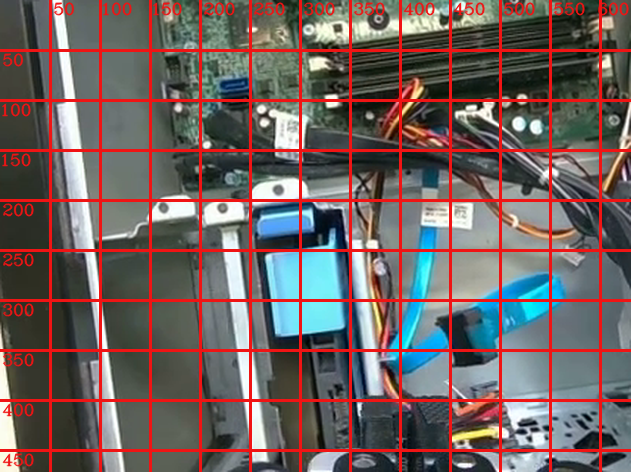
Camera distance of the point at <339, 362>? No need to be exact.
Roughly 189 millimeters from the viewpoint.
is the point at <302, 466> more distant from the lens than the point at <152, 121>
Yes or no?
No
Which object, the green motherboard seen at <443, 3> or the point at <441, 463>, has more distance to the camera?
Farther: the green motherboard seen at <443, 3>
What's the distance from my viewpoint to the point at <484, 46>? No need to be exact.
Estimated at 303 millimeters.
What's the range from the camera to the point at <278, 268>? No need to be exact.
Looks like 184 millimeters.
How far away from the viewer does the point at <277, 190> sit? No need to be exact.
Roughly 182 millimeters.
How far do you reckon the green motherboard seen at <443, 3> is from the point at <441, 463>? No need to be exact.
My estimate is 262 millimeters.
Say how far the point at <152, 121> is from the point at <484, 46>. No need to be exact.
179 millimeters
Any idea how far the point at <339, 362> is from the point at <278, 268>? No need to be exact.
Roughly 36 millimeters.
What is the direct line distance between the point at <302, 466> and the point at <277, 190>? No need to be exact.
Around 89 millimeters.
